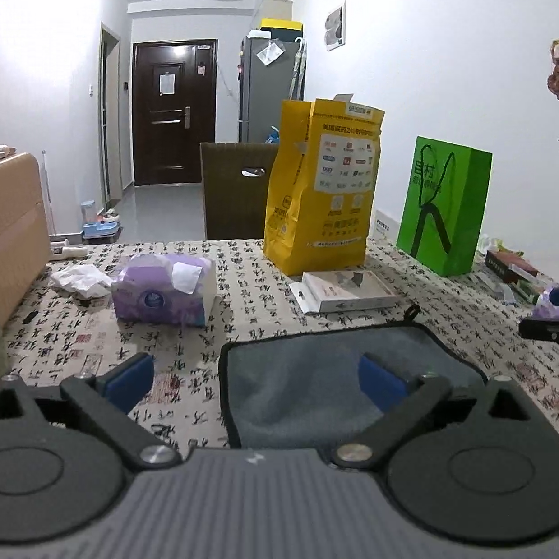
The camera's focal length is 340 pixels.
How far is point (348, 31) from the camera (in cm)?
173.5
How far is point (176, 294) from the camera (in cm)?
42.8
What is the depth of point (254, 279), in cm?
59.0
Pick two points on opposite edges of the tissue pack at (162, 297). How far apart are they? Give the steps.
Actual size ≈ 9.4 cm
Edge pixels: (161, 323), (166, 255)
Apparent size = √((166 − 161)² + (323 − 255)²) = 68 px
